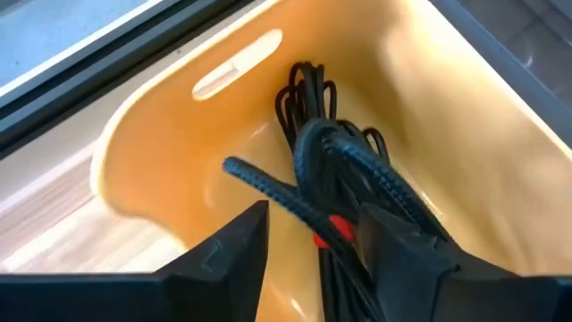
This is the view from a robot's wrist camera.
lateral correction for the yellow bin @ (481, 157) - Right.
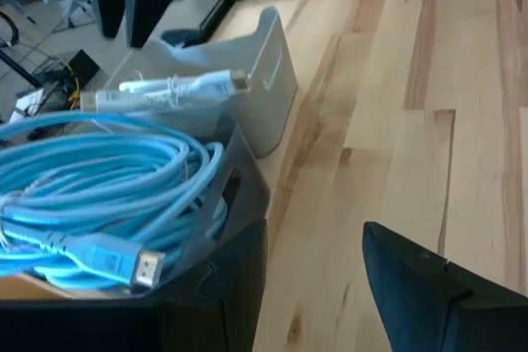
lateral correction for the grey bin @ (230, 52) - Left.
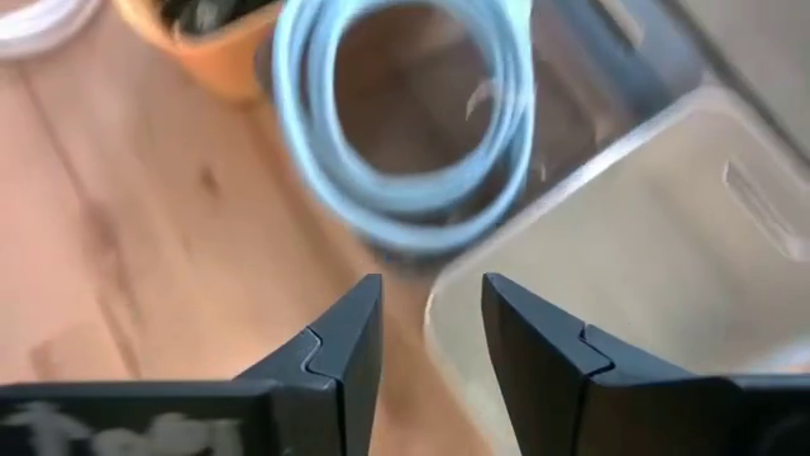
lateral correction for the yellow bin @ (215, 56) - Left.
